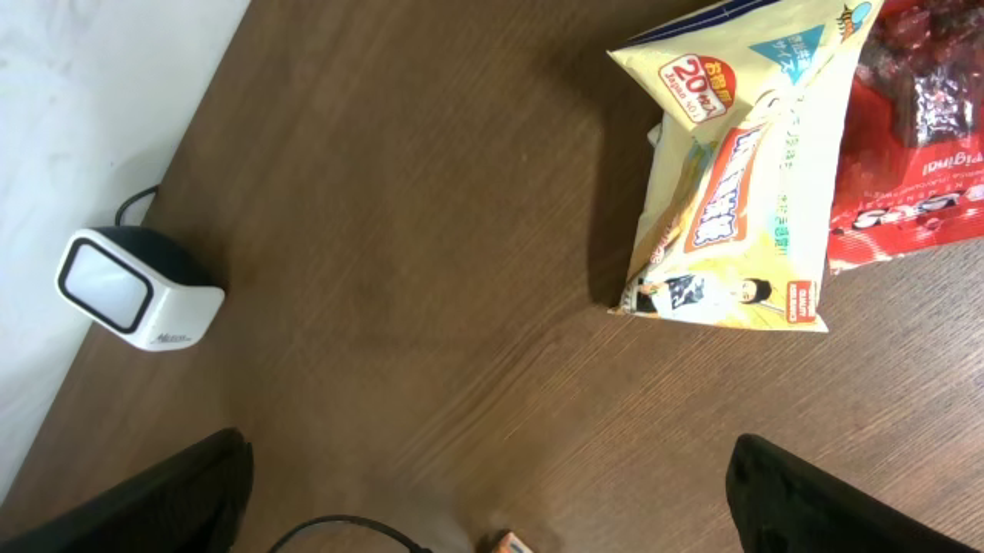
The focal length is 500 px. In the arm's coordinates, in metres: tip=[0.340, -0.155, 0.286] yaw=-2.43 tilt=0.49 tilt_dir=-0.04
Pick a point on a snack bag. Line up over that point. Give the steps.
Snack bag: pixel (743, 68)
Spot straight below the gripper: (627, 292)
Gap right in the image ≈ 0.056 m
Gap up in the image ≈ 0.120 m
Image right, in the arm's axes = (cos(yaw), sin(yaw)) = (cos(-2.43), sin(-2.43)) = (-0.757, -0.653)
Image up, in the arm's axes = (-sin(yaw), cos(yaw)) = (0.653, -0.757)
Move = gap right · image right + gap up · image up = 0.056 · (-0.757, -0.653) + 0.120 · (0.653, -0.757) = (0.036, -0.127) m
Target = tip + move = (0.340, -0.155) + (0.036, -0.127) = (0.376, -0.282) m
Distance to move = √(0.036² + (-0.127)²) = 0.132 m
Already lined up (within 0.02 m)? 0.132 ≥ 0.02, so no
